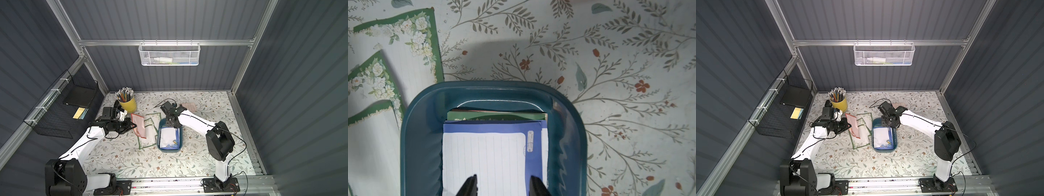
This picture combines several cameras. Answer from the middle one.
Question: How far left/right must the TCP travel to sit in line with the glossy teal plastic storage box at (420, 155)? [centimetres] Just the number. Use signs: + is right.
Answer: -8.7

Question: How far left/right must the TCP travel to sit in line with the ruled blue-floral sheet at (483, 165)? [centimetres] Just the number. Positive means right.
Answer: -2.7

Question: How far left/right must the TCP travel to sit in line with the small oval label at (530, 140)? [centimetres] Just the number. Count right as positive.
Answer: 2.9

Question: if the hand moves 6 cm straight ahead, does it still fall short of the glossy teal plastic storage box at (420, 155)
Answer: Nope.

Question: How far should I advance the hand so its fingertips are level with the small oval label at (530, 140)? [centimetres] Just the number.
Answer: 7.4

